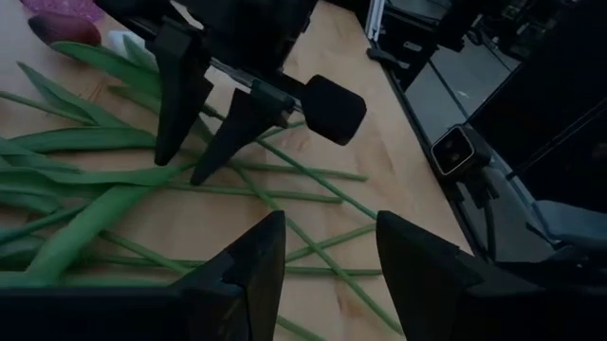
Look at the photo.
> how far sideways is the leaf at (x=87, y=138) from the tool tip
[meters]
0.164 meters left.
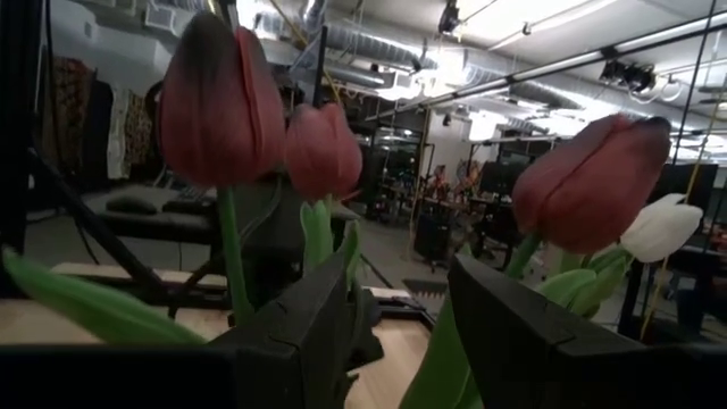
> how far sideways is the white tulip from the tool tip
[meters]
0.182 meters right.
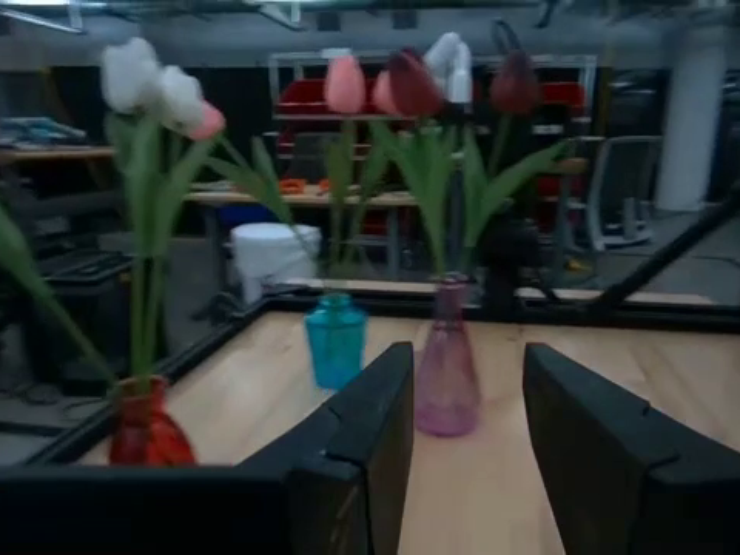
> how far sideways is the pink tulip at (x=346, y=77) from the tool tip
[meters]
0.081 meters left.
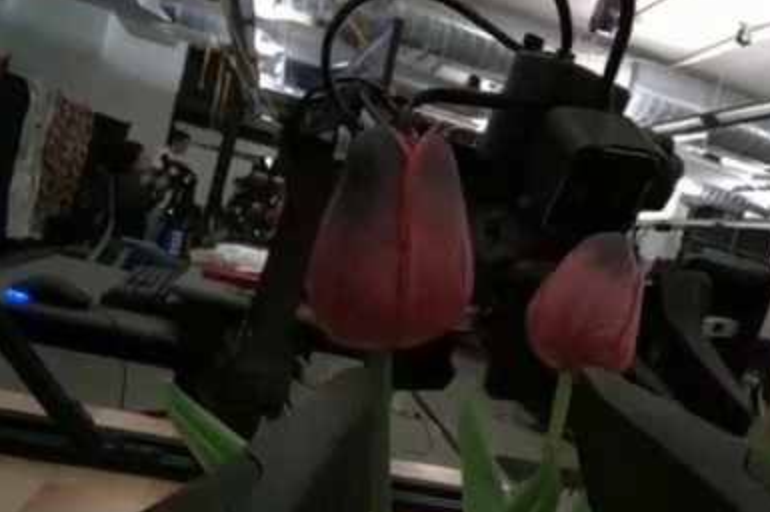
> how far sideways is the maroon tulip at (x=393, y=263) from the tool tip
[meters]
0.015 meters left.
